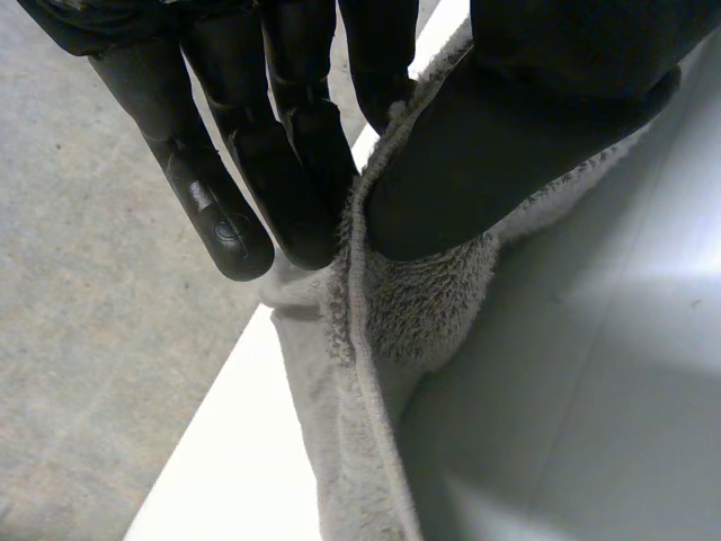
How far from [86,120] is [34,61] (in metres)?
0.08

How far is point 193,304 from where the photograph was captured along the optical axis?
0.61m

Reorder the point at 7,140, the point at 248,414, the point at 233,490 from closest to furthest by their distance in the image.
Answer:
1. the point at 233,490
2. the point at 248,414
3. the point at 7,140

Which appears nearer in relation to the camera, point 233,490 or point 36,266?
point 233,490

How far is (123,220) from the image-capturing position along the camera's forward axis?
572mm

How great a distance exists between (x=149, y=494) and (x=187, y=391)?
0.14m

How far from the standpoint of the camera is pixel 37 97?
534mm

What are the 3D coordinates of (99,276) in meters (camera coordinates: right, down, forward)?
(-0.334, 0.003, 0.561)

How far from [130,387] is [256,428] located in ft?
0.93

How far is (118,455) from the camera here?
1.869 ft

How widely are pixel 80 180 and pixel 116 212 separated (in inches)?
2.17

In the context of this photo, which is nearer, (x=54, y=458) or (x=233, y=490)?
(x=233, y=490)

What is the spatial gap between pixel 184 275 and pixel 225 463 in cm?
29.1

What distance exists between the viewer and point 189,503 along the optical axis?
42.5cm

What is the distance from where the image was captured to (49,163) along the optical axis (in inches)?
21.19

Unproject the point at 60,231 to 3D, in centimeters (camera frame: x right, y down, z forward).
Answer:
(-37.3, -5.3, 54.3)

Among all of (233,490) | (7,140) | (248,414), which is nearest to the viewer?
(233,490)

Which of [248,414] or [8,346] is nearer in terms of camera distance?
[248,414]

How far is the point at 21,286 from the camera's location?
527mm

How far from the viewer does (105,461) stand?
1.849ft

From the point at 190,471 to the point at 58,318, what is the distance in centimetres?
25.6

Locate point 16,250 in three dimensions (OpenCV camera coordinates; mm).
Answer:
(-413, -28, 525)

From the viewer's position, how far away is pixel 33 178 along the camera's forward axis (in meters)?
0.53
